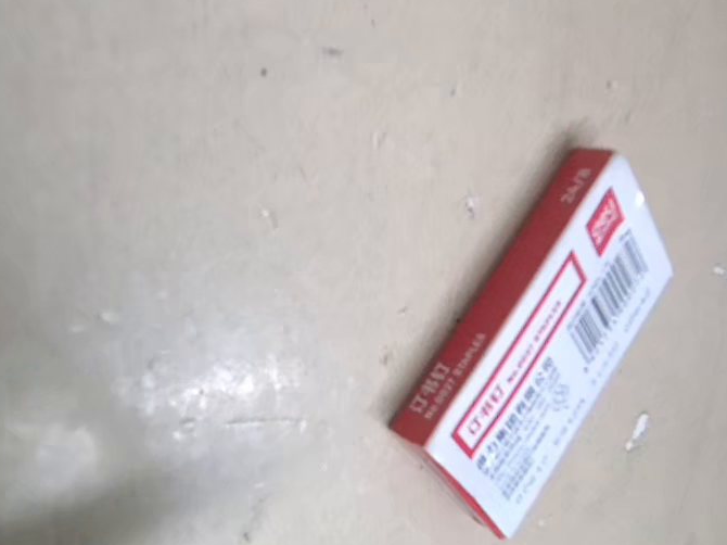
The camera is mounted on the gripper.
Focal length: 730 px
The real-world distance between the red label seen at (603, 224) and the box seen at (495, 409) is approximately 43 mm.
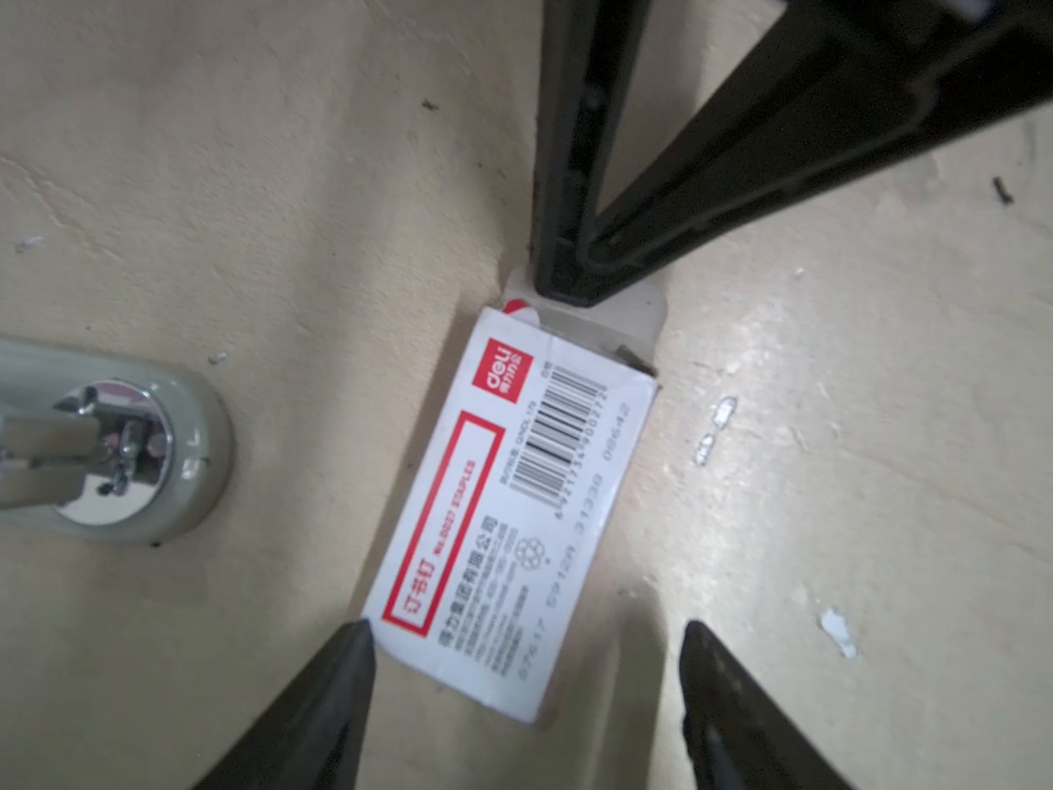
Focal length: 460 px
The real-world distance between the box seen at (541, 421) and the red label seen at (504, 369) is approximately 13 mm.
